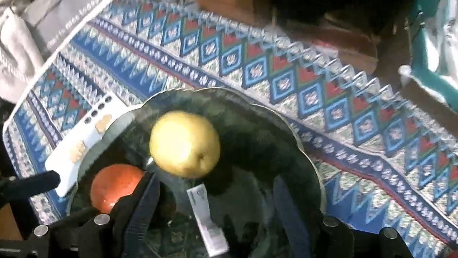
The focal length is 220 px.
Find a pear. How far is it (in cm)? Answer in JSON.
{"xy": [183, 142], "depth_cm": 19.2}
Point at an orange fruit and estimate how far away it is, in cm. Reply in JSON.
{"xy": [116, 181], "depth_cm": 19.0}
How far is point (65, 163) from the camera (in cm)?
25.7
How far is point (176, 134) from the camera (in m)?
0.193
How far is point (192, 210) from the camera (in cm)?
21.4
